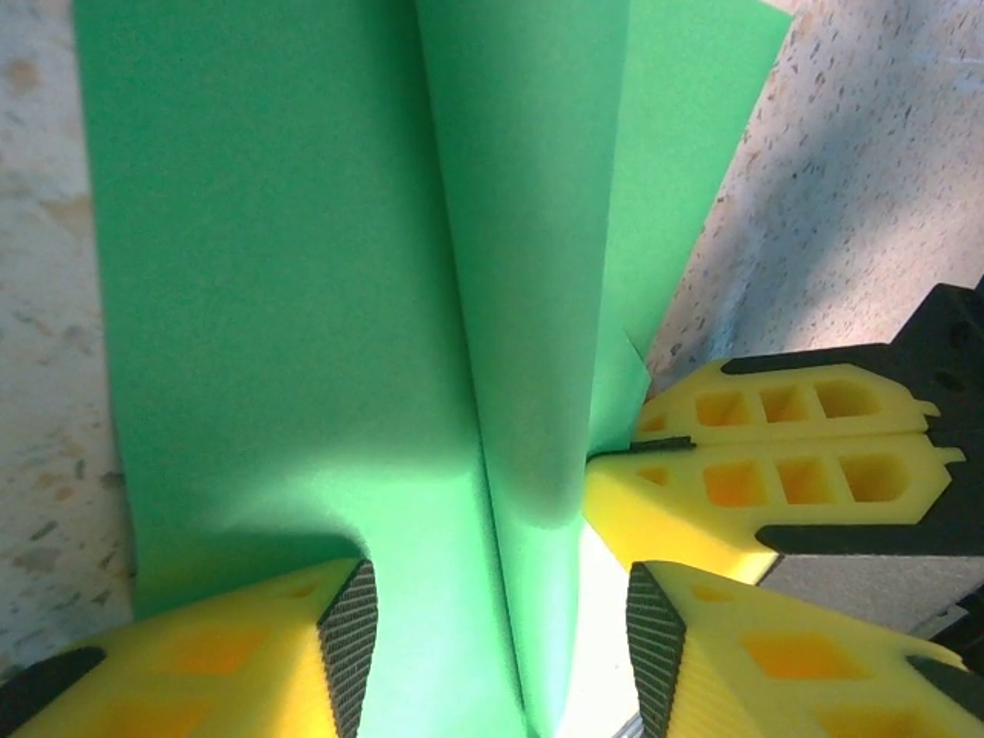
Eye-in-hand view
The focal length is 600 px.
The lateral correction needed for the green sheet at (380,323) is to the left.
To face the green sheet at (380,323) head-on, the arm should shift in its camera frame up.
